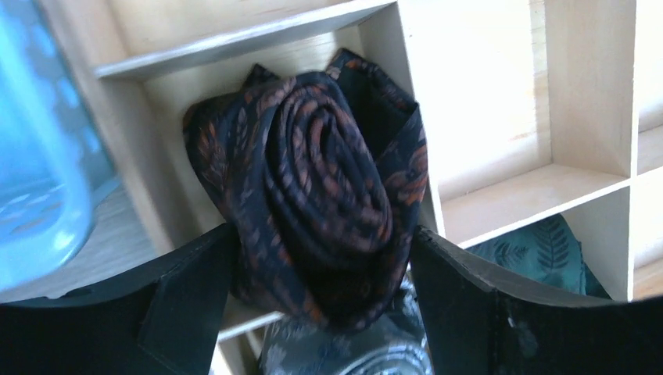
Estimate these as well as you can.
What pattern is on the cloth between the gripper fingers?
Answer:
It has a reddish-brown, leaf-like print on a dark background.
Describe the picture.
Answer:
Two dark gripper fingers are around a bunched-up dark patterned cloth in a compartment of a light wooden organizer, with other dark fabrics nearby and a blue plastic object on the left.
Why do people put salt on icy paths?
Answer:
To melt the ice
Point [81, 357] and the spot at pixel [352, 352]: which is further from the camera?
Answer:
spot at pixel [352, 352]
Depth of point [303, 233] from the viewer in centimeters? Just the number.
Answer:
11.9
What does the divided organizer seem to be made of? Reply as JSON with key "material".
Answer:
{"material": "wood"}
